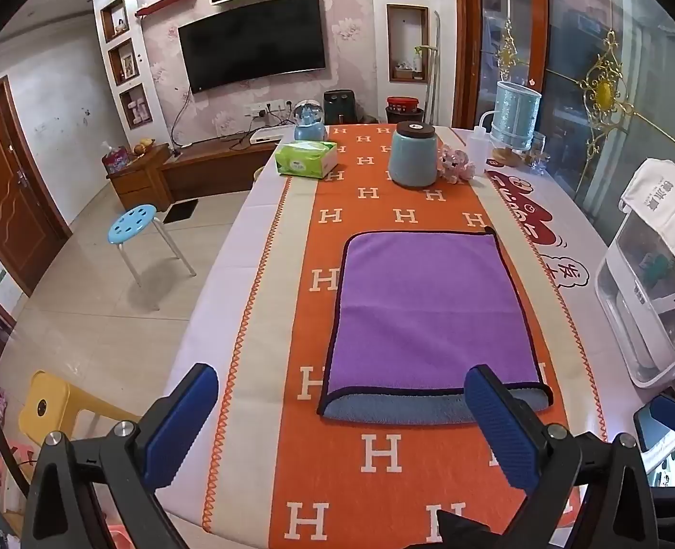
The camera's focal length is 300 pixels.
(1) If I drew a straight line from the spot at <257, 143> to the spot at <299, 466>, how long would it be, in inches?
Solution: 82.1 in.
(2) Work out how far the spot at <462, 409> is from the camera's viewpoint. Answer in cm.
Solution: 29.4 cm.
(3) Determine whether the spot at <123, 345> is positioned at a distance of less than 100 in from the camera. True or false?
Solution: True.
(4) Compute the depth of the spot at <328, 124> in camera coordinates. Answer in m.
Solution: 1.928 m.
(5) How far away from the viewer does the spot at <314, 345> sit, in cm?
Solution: 38.7 cm.
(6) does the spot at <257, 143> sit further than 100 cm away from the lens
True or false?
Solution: True.
